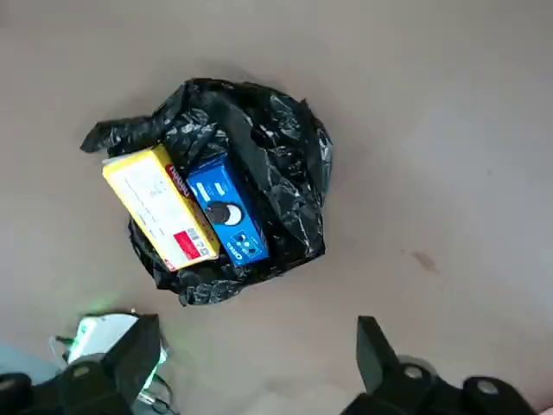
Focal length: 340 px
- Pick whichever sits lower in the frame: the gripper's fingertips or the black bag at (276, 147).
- The gripper's fingertips.
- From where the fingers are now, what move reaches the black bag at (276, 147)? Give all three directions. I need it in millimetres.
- 2 mm right / 98 mm up / 287 mm forward.
